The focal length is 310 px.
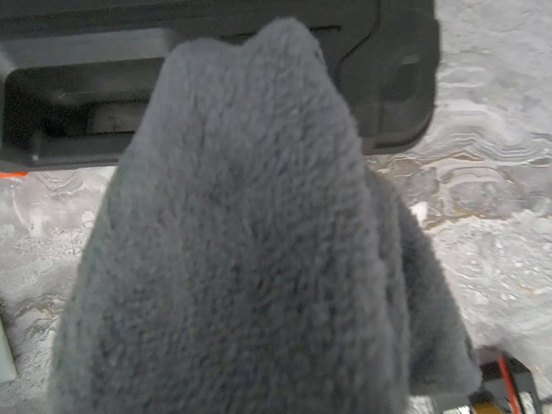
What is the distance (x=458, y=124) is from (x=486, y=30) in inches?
2.56

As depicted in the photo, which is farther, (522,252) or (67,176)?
(67,176)

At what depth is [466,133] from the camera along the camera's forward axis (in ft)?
0.714

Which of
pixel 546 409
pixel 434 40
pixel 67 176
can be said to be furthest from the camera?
pixel 67 176

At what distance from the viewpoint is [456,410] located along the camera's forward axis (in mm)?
201

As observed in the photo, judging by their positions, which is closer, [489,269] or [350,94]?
[350,94]

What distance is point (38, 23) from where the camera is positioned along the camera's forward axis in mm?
184

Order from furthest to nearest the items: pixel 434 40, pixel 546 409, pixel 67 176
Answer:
1. pixel 67 176
2. pixel 546 409
3. pixel 434 40

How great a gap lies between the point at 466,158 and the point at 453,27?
0.290ft

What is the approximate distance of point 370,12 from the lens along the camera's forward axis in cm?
15.7

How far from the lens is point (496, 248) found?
210 mm

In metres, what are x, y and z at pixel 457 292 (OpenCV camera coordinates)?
(0.133, 0.059, 0.213)

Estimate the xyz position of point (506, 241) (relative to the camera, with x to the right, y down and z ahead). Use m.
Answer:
(0.167, 0.023, 0.209)

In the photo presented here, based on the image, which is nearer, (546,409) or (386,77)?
(386,77)

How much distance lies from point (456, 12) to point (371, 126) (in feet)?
0.451

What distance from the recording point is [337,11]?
0.160 metres

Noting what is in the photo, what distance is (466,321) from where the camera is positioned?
21.2 centimetres

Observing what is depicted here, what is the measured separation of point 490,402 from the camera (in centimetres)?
19.4

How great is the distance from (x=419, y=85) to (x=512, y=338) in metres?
0.184

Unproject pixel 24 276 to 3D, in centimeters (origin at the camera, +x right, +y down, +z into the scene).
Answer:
(-20.2, 5.4, 27.6)

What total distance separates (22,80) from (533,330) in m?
0.365

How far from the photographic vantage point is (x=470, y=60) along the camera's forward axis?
220 mm
